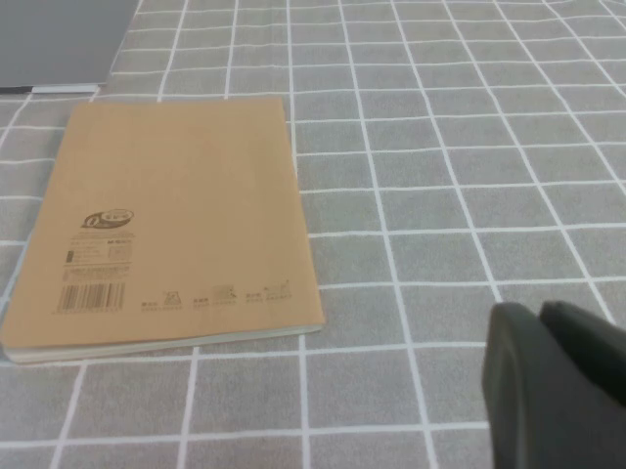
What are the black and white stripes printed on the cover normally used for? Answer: It's a barcode, normally scanned to identify a product, for example at checkout.
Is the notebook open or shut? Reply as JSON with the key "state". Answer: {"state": "shut"}
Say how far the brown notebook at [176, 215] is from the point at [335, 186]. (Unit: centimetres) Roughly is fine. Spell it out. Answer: ten centimetres
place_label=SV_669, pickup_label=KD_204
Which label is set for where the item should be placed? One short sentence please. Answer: The item should go to SV_669.
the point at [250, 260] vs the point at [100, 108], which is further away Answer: the point at [100, 108]
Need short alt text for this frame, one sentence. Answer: A brown-covered notebook lies on a grey surface with a grid of white lines.
